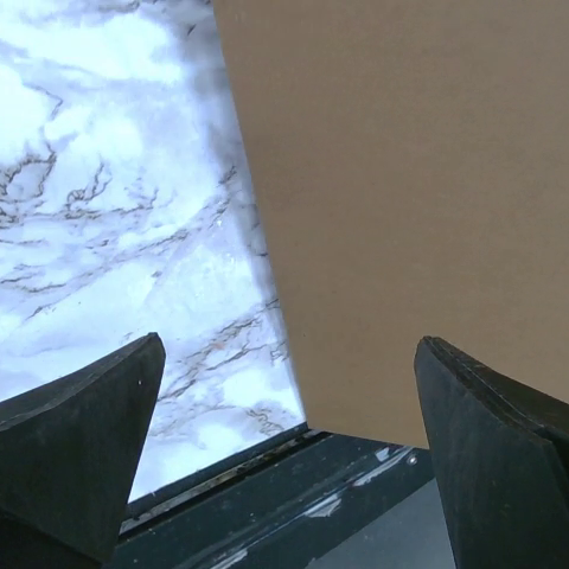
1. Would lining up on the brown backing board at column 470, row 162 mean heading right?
yes
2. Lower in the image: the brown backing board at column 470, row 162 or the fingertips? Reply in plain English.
The fingertips are lower in the image.
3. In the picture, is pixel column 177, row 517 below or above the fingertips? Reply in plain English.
Pixel column 177, row 517 appears below the fingertips in the picture.
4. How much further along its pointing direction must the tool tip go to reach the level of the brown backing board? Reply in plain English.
Projected onto the approach axis, the distance from the fingertips to the brown backing board comes to 10.1 cm.
